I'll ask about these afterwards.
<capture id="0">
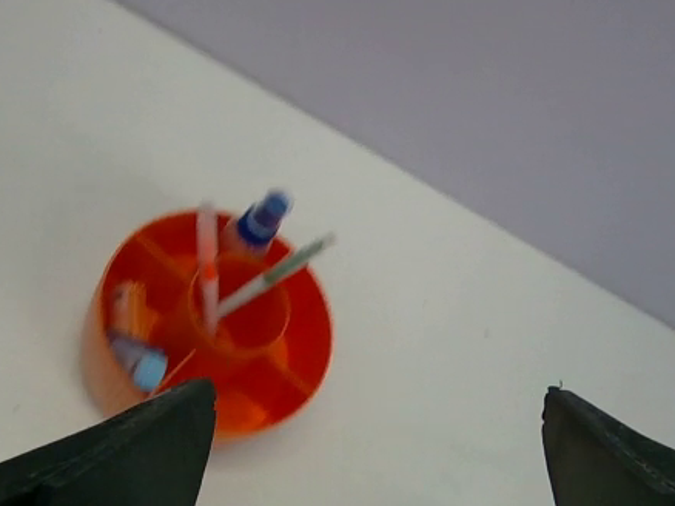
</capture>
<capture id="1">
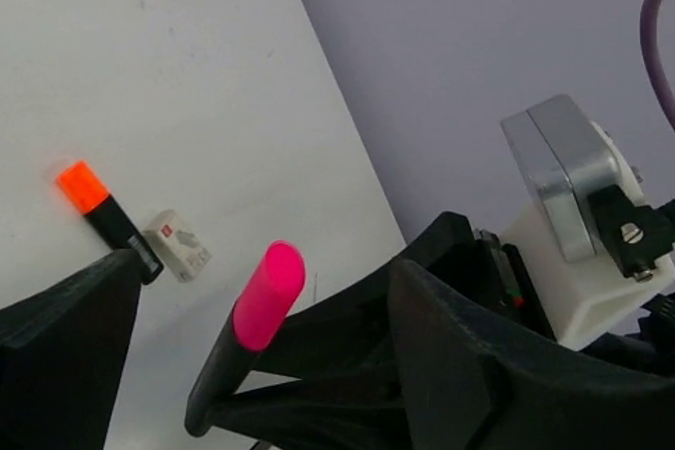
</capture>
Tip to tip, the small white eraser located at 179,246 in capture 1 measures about 0.06 m.
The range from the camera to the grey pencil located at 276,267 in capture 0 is 0.36 m.
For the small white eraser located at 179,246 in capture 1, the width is 0.03 m.
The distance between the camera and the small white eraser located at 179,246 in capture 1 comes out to 0.45 m.
